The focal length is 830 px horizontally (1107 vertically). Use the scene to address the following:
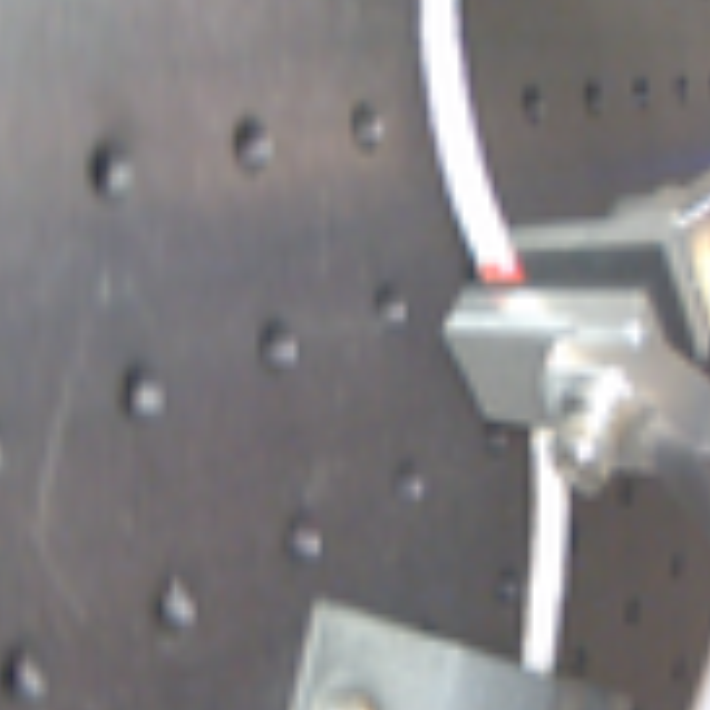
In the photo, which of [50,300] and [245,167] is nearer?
[50,300]

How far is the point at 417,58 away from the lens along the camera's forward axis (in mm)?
149

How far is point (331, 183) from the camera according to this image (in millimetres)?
137

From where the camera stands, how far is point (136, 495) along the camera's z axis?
115mm

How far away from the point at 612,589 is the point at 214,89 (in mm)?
132

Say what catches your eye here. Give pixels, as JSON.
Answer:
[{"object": "cable", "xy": [456, 97]}]

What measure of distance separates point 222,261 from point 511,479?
0.242 ft

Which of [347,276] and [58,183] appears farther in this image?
[347,276]

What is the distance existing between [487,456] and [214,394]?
0.062 metres

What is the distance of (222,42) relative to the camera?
4.83 inches

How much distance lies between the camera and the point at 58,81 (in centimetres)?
10.6

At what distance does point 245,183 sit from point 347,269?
0.022 metres

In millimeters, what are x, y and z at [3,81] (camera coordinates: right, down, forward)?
(-46, -27, 101)

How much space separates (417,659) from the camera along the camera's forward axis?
14.6cm

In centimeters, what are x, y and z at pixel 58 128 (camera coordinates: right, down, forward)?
(-4.0, -2.3, 10.6)

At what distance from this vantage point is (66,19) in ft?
0.349

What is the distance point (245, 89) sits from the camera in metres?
0.126
